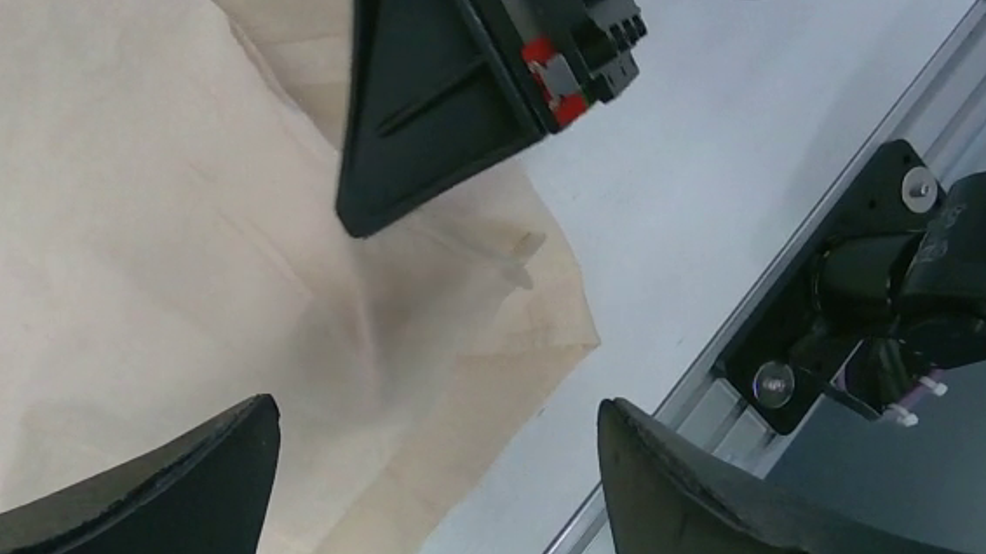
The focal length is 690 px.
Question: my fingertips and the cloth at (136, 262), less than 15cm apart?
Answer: nope

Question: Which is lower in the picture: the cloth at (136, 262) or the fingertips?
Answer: the fingertips

